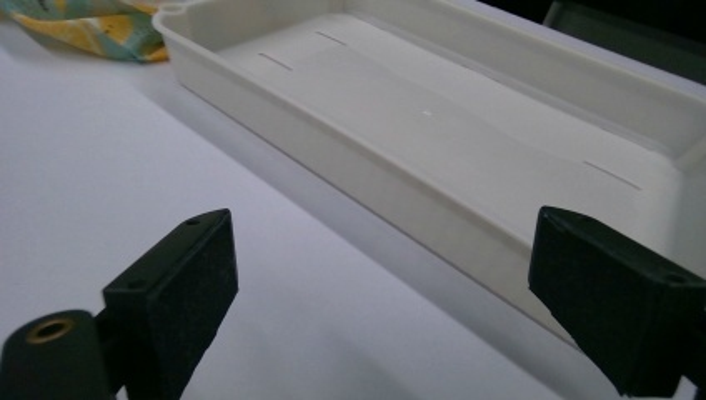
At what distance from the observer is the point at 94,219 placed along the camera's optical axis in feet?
0.532

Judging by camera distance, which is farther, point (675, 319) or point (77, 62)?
point (77, 62)

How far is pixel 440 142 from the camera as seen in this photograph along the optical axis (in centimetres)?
22.7

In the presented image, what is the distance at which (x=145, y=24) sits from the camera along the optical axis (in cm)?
24.5

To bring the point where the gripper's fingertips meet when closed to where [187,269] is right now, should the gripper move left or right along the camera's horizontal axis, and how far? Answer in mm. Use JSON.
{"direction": "left", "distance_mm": 41}

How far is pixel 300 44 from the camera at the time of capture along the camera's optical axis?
29.2cm

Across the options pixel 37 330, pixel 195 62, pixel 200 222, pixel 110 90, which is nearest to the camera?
pixel 37 330

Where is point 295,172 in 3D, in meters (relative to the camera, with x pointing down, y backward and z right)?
(-0.015, -0.196, -0.030)

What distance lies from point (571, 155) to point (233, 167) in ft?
0.689

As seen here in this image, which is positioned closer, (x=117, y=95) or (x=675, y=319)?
(x=675, y=319)

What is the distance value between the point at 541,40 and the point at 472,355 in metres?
0.238

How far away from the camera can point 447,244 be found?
0.156 meters

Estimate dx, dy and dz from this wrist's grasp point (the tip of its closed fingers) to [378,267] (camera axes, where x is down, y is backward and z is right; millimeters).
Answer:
(22, -51, 3)

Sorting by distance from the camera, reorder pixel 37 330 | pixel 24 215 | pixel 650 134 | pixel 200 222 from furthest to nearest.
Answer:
pixel 650 134 > pixel 24 215 > pixel 200 222 > pixel 37 330

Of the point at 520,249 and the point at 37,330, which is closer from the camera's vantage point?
the point at 37,330

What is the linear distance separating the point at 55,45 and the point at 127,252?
198mm

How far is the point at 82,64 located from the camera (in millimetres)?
241

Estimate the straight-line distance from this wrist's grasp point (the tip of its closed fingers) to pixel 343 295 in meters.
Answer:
0.052

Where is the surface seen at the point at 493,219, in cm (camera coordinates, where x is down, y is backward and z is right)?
(0.7, -13.4, 5.3)

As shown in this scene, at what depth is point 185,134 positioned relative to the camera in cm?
20.7

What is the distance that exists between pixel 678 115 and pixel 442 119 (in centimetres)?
15.4

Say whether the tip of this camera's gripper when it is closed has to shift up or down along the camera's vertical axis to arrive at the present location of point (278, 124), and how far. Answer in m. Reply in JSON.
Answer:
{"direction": "up", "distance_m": 0.048}

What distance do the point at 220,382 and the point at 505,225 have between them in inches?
4.56

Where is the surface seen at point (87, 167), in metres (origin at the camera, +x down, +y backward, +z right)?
(-0.017, -0.182, -0.134)

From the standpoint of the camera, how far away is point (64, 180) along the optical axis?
6.88 inches

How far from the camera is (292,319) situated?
0.469 feet

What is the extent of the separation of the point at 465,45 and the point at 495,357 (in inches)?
9.95
